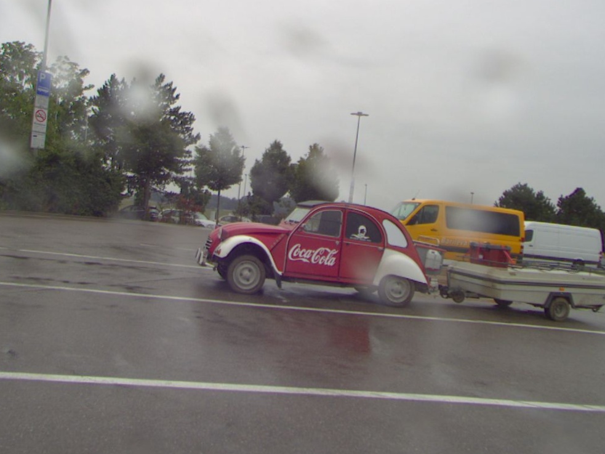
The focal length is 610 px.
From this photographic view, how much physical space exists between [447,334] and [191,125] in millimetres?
46873

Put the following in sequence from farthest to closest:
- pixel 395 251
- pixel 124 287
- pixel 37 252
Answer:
pixel 37 252, pixel 395 251, pixel 124 287

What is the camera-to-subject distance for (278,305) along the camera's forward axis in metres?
8.39

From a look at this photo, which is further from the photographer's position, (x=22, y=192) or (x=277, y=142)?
(x=277, y=142)

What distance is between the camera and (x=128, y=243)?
568 inches

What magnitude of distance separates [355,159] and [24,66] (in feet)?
96.8

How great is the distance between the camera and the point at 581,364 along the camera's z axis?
23.7 feet

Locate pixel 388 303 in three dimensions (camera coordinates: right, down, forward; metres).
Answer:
(1.31, 1.13, 9.67)

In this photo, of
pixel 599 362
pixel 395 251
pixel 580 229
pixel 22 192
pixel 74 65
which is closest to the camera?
pixel 599 362

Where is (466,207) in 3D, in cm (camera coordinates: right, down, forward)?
(575, -68, 2222)

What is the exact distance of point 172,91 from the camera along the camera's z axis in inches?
2052

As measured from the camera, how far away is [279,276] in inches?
360

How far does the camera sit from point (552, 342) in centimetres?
851

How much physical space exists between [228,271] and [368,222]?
283cm

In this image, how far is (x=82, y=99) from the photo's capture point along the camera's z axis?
179 feet

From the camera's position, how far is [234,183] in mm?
32862

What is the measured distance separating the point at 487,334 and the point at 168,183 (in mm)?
48997

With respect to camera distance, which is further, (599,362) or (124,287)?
(124,287)

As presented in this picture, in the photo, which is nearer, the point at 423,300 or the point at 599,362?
the point at 599,362

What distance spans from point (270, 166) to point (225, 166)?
582 centimetres

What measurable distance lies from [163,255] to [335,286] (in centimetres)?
459

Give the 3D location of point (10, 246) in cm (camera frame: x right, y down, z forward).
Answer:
(-546, 35, 1088)

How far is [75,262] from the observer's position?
9856 mm
